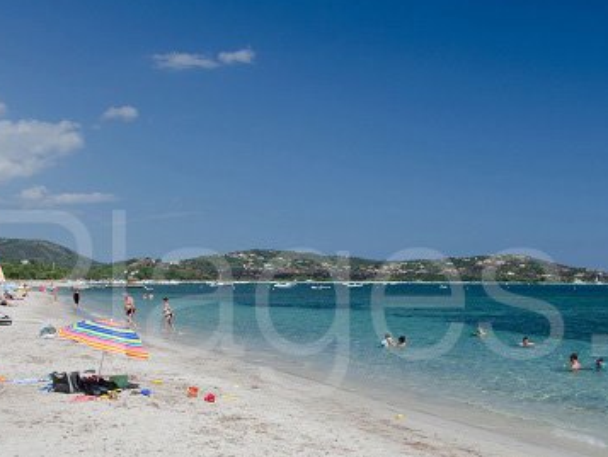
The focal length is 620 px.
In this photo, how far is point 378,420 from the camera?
14.5m

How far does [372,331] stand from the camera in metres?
42.4

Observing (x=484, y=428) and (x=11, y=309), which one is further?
(x=11, y=309)

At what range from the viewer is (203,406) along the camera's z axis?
1448 cm

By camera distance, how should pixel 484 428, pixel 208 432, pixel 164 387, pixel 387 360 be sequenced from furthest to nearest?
pixel 387 360, pixel 164 387, pixel 484 428, pixel 208 432

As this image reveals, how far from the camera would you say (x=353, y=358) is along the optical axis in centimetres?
2756

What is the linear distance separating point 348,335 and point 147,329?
12.4m

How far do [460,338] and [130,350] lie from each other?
27106mm

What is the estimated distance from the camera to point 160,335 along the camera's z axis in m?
36.3

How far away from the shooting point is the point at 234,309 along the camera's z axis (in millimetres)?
68677

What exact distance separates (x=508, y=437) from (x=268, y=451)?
579cm

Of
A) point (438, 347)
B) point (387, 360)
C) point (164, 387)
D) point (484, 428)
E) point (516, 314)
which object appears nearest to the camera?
point (484, 428)

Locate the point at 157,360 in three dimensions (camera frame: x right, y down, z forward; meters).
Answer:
(-5.26, 4.83, 23.12)

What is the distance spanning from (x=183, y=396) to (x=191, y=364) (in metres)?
7.58

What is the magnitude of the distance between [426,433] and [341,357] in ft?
49.6

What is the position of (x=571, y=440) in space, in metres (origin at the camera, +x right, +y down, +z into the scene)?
(5.94, 4.73, 13.02)

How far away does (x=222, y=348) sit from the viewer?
1191 inches

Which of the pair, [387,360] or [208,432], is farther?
[387,360]

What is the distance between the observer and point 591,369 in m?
24.1

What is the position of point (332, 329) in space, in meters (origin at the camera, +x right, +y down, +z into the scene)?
(2.07, 7.18, 43.53)

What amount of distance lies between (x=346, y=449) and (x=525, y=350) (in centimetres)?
2220

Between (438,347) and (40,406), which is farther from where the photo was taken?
(438,347)

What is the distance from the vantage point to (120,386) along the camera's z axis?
15229mm
